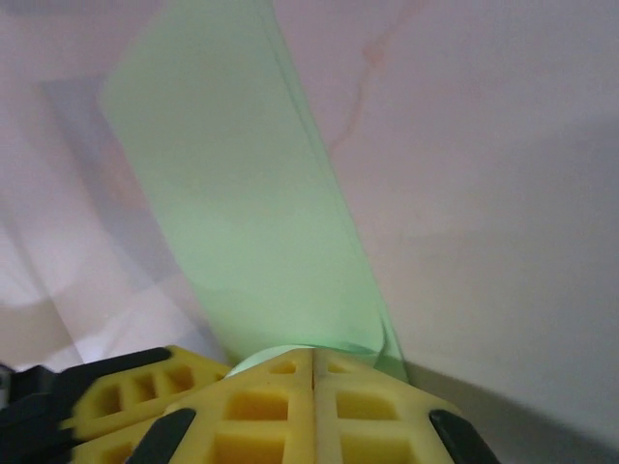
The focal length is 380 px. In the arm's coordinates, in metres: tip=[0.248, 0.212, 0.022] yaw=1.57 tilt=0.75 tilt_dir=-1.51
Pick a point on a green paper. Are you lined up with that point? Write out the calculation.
Green paper: at (205, 105)
Where the gripper would land, going straight down: (345, 340)
Error right in the image ~ -0.053 m
Error up in the image ~ 0.054 m
Image right, in the arm's axes = (cos(yaw), sin(yaw)) = (cos(1.57), sin(1.57)) = (0.001, 1.000)
Image up, in the arm's axes = (-sin(yaw), cos(yaw)) = (-1.000, 0.001)
Move = error right * image right + error up * image up = -0.053 * (0.001, 1.000) + 0.054 * (-1.000, 0.001) = (-0.054, -0.053) m
Goal = tip + move = (0.248, 0.212) + (-0.054, -0.053) = (0.194, 0.159) m
Distance to move = sqrt((-0.054)**2 + (-0.053)**2) = 0.076 m
Lined up (within 0.02 m)? 0.076 >= 0.02, so no
